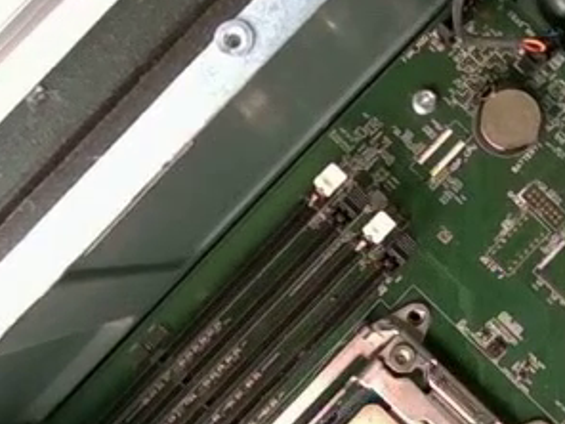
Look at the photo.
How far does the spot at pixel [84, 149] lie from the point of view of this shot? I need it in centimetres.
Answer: 10.1 centimetres
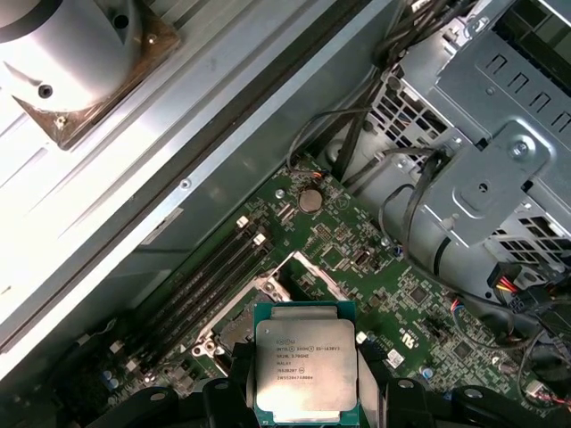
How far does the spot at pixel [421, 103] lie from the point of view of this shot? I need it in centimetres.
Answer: 24.3 centimetres
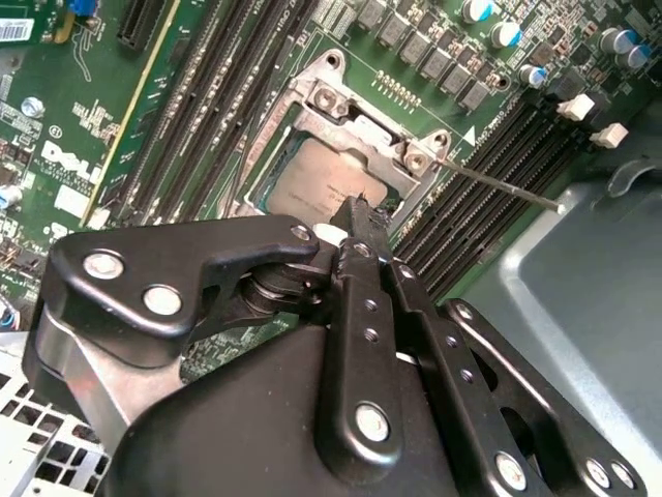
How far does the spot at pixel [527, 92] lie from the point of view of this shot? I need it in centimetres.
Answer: 16.4 centimetres
